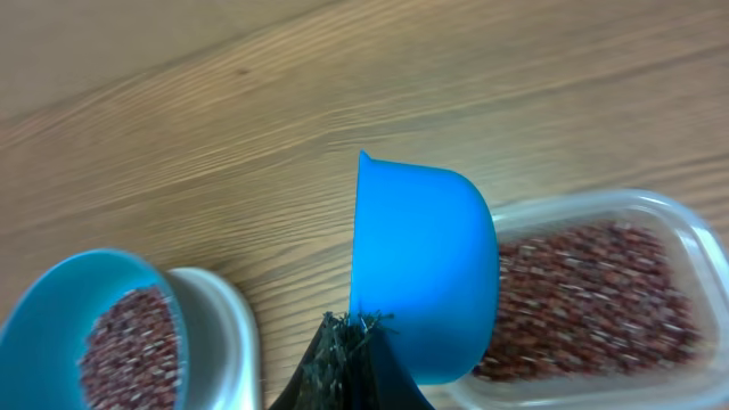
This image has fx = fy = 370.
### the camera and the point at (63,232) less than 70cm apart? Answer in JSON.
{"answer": true}

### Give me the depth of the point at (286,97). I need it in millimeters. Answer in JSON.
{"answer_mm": 378}

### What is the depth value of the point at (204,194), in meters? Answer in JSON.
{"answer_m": 0.374}

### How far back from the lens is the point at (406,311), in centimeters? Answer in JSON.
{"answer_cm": 10.2}

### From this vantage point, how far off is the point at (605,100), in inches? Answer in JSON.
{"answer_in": 11.5}

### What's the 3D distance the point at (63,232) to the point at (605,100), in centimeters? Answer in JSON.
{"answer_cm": 55.8}

